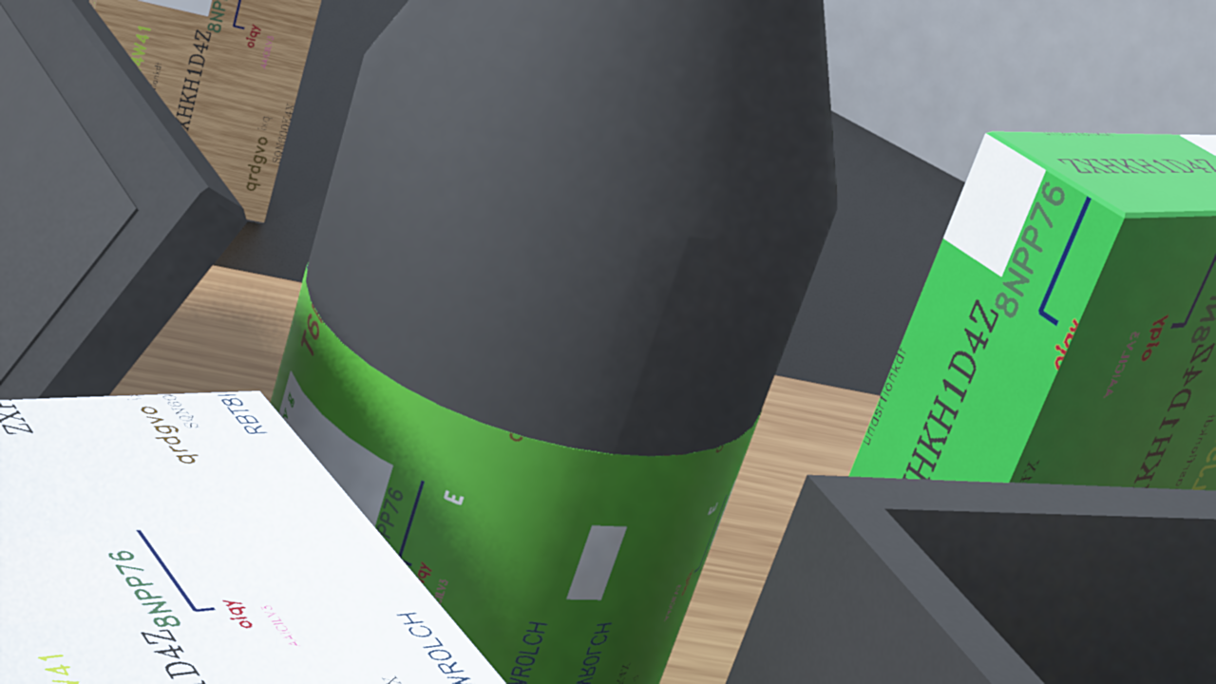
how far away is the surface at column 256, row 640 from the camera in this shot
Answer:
Roughly 224 mm
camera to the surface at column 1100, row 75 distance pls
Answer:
Roughly 3614 mm
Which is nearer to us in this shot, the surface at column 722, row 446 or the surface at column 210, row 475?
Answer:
The surface at column 210, row 475
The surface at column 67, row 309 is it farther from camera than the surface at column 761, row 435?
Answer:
Nope
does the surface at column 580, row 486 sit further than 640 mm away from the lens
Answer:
Nope
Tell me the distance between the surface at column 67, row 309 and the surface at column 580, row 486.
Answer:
Roughly 81 mm
